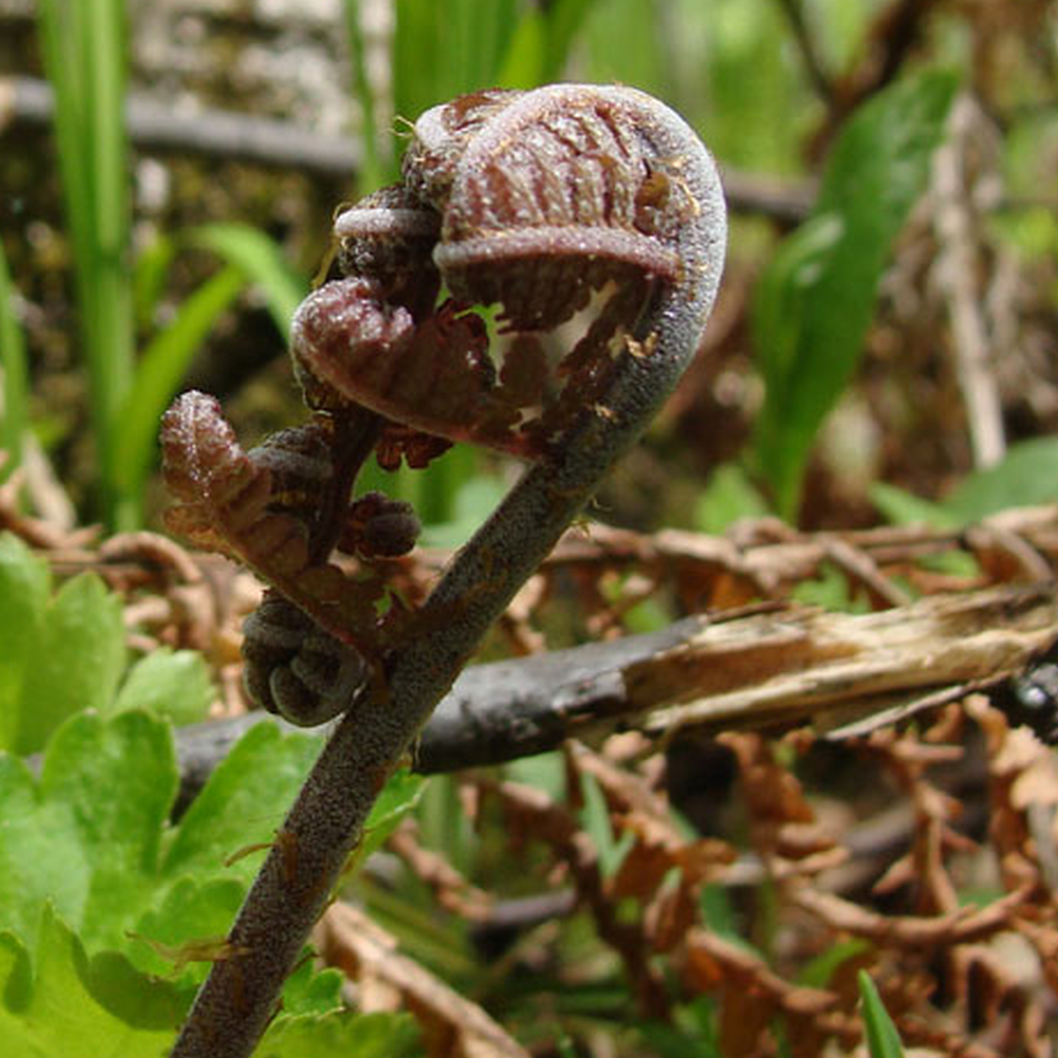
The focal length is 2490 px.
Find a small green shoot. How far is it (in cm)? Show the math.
Pixel: (836, 269)
Opposite edges: (760, 478), (926, 72)
Size in the image = √((926 - 760)² + (478 - 72)²) = 439 px
Real size ≈ 5.3 cm
Distance from the camera = focal length × real size / size in the image = 2490 × 5.3 / 439 = 30.1 cm
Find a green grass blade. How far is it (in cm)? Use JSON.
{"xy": [99, 72], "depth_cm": 29.8}
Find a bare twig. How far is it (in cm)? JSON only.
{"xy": [450, 737], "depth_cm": 19.7}
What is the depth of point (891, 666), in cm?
19.5
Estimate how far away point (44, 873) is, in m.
0.19
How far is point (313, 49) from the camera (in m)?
0.38
